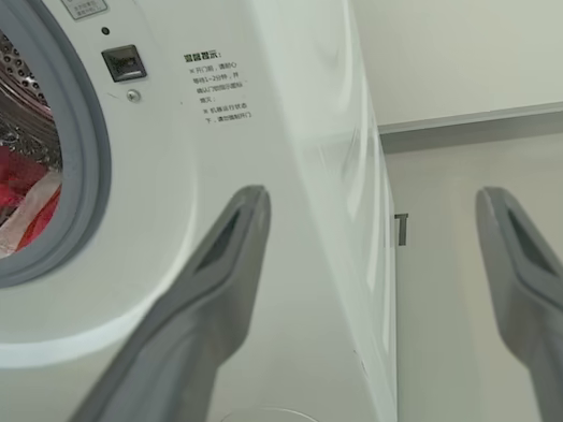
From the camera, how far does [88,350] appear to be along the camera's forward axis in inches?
18.14

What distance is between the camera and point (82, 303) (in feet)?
1.49

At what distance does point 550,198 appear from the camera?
2.548ft

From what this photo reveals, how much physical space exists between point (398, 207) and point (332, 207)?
50.2cm

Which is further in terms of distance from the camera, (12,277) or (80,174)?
(12,277)

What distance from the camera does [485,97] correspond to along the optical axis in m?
0.88

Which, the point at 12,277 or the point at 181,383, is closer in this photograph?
the point at 181,383

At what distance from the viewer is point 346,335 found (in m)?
0.41

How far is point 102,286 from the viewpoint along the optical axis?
43.8 centimetres

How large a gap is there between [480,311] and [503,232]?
24.20 inches

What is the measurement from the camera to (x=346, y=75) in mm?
515

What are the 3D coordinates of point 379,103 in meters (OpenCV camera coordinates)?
(0.178, -0.194, 0.927)

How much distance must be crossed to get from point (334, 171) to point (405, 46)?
532 millimetres

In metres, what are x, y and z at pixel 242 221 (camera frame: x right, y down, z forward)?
(-0.007, 0.002, 0.094)

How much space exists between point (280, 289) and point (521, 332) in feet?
1.03

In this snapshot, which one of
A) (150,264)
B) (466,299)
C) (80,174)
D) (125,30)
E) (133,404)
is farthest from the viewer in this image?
(466,299)

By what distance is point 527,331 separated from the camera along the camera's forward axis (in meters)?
0.08

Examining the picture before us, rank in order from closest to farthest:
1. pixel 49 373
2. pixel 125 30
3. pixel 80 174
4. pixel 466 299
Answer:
pixel 125 30
pixel 80 174
pixel 49 373
pixel 466 299

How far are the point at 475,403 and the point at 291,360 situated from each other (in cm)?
25.3

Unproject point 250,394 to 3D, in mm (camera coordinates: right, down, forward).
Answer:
(-24, 155, 471)

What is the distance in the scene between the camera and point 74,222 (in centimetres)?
39.7

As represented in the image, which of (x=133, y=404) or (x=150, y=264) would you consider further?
(x=150, y=264)

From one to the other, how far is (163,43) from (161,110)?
0.05 meters
